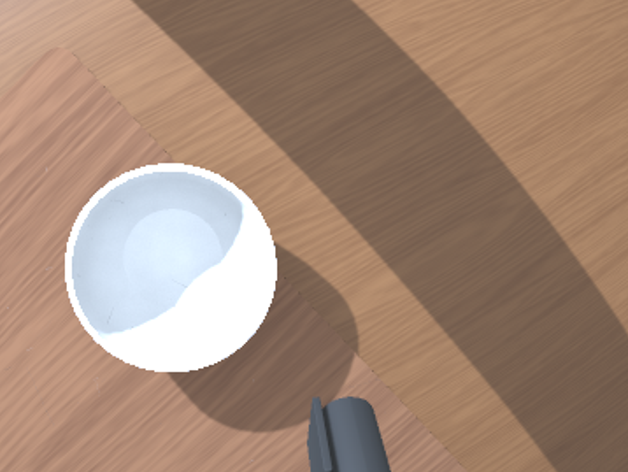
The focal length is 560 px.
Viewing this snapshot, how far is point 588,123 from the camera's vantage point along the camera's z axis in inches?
12.57

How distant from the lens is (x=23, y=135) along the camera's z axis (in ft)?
0.821

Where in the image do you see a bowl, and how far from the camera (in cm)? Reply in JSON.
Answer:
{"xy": [171, 267], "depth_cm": 27.1}

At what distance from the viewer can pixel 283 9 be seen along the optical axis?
27.2cm

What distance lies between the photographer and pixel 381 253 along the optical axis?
0.300 m

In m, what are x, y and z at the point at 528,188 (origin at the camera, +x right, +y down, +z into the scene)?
(0.128, -0.028, 0.315)

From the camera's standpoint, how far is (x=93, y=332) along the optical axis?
0.234 m

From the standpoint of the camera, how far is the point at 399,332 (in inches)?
12.14

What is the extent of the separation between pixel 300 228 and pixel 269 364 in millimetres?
74

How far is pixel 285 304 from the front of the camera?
0.290 meters

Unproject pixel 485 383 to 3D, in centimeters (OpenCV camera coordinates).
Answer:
(10.6, 8.9, 32.6)

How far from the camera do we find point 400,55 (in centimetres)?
28.8
